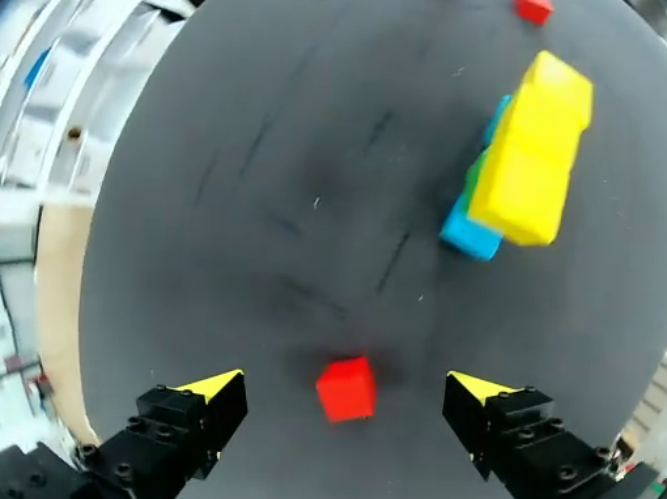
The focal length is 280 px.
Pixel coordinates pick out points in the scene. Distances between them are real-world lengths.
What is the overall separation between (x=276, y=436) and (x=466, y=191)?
0.776 feet

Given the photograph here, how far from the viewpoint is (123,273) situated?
23.4cm

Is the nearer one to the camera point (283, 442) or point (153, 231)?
point (283, 442)

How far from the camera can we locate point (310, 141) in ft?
0.619

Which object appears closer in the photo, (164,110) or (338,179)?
(338,179)

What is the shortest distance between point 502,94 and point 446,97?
0.158 ft

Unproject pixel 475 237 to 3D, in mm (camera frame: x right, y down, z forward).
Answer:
(78, -8, 137)

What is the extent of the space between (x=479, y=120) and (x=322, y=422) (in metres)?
0.257

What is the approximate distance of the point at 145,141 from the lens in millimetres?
229

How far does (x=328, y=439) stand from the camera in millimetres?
184

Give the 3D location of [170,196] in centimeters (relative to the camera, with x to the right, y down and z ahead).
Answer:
(-14.8, -5.1, 21.7)

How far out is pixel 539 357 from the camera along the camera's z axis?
5.88 inches

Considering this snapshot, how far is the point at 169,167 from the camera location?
0.716 ft

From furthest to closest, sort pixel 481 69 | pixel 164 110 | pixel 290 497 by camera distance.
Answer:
pixel 164 110 > pixel 290 497 > pixel 481 69

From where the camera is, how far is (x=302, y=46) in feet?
0.630

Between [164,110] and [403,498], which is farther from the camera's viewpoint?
[164,110]

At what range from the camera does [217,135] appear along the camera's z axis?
0.678 ft

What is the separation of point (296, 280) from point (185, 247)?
0.107 meters

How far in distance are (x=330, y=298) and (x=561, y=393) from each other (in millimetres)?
208

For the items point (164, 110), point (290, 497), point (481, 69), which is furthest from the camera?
point (164, 110)

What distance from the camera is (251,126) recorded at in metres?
0.200

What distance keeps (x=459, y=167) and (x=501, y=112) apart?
50mm

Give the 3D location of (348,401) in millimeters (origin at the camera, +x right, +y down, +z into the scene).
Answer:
(9, 94, 151)
